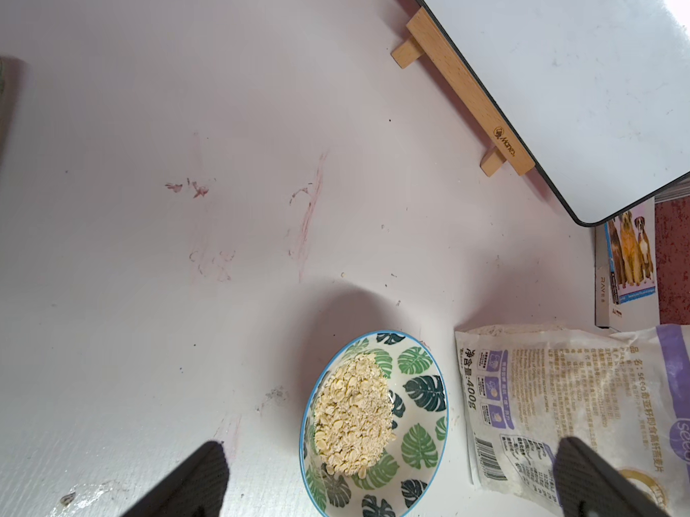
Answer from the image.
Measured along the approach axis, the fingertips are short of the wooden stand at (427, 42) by 0.312 metres.
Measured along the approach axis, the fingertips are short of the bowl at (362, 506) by 0.076 metres.
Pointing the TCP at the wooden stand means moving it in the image up.
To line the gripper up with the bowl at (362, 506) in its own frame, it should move 0.019 metres to the left and 0.158 metres down.
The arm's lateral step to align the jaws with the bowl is 0.019 metres to the left.
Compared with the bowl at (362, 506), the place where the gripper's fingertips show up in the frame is higher.
